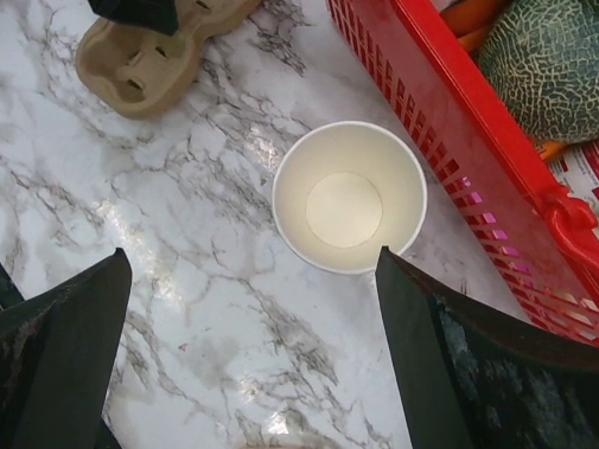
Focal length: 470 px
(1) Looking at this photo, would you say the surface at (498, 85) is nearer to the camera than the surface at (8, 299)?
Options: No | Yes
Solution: Yes
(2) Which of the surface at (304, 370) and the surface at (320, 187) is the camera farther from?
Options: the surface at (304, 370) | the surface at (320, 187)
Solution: the surface at (304, 370)
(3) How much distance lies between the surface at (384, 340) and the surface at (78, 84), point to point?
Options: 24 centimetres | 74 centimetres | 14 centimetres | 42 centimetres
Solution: 42 centimetres
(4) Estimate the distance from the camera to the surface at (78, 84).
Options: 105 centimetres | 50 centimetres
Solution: 50 centimetres
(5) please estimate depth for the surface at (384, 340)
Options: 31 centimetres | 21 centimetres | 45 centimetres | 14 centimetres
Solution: 45 centimetres
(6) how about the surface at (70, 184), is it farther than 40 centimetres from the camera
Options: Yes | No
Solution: Yes
